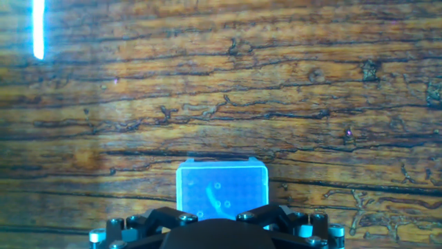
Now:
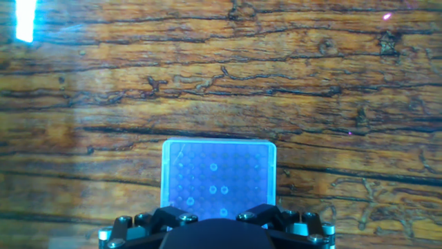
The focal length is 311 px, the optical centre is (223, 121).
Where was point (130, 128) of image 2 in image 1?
[147, 151]
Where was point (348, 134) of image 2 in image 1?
[337, 151]
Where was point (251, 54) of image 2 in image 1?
[250, 84]
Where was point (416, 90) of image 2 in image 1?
[396, 111]
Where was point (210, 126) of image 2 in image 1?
[216, 147]
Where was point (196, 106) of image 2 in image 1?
[203, 130]
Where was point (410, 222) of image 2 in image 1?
[395, 227]
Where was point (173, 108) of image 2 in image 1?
[183, 133]
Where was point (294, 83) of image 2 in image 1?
[288, 107]
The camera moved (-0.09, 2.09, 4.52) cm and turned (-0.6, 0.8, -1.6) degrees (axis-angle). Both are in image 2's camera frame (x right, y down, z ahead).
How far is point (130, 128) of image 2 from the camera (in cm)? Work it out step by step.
Same point in image 1: (147, 151)
Lens distortion: small
Corrected for the turn = (147, 151) rotated by (0.6, -0.8, 1.6) degrees = (142, 146)
Disparity in y = 146 - 128 = 18 px
Pixels from centre = 146 - 121 = 25 px
Depth = (focal length * move down - pixels from centre * move ahead) / disparity = (311 * 2.09 - 25 * 4.52) / 18 = (649.99 - 113) / 18 = 536.99 / 18 = 29.8 cm
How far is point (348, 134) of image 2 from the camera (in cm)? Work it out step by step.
Same point in image 1: (337, 151)
Lens distortion: small
Corrected for the turn = (337, 151) rotated by (0.6, -0.8, 1.6) degrees = (331, 151)
Disparity in x = 331 - 348 = -17 px
Pixels from centre = 331 - 223 = 108 px
Depth = (focal length * move right - pixels from centre * move ahead) / disparity = (311 * (-0.09) - 108 * 4.52) / (-17) = (-27.99 - 488.16) / (-17) = -516.15 / (-17) = 30.4 cm
